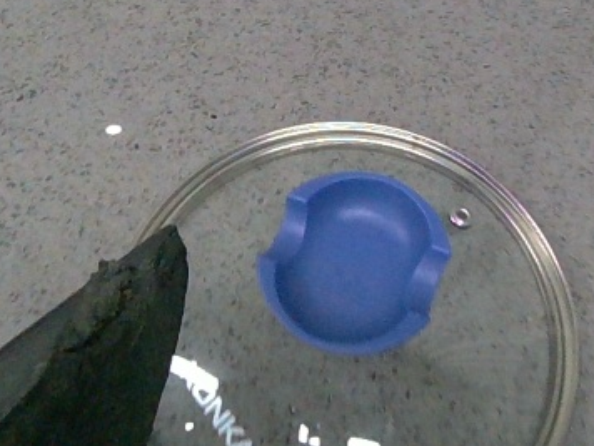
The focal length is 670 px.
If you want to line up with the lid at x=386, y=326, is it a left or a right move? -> left
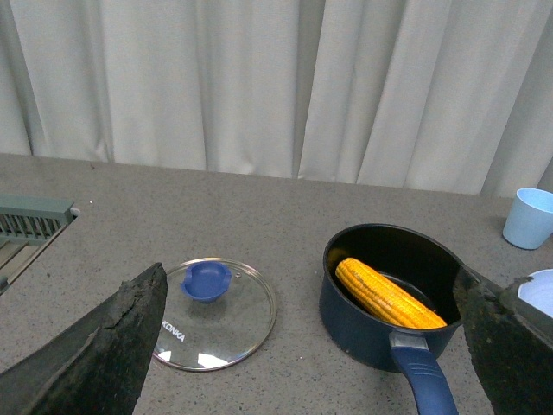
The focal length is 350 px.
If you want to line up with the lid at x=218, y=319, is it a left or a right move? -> left
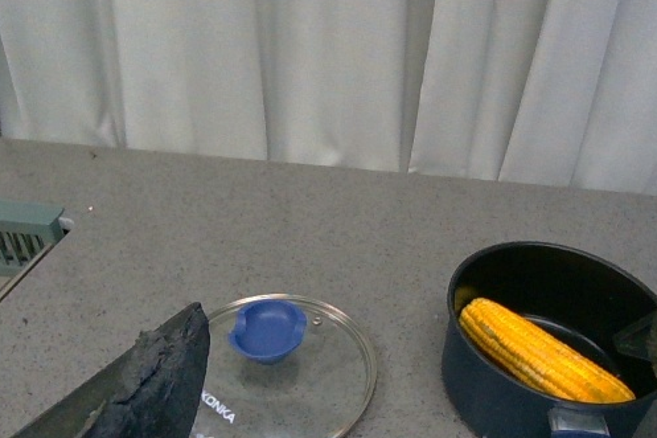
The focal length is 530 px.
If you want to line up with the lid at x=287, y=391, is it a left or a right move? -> left
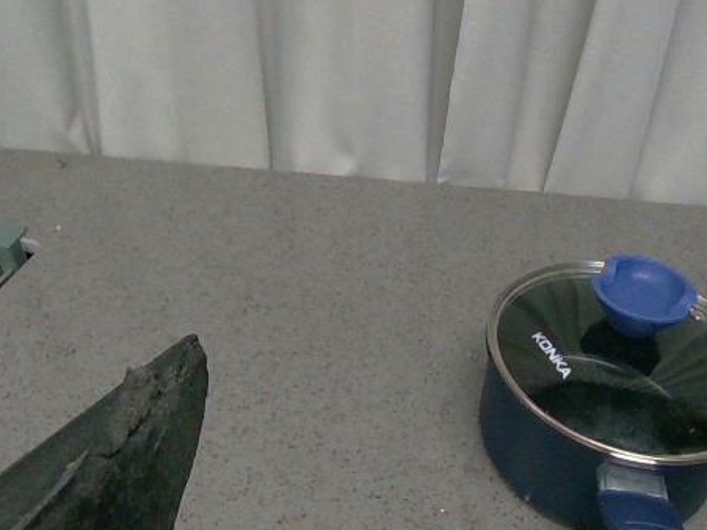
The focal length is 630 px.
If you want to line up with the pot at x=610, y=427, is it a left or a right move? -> right
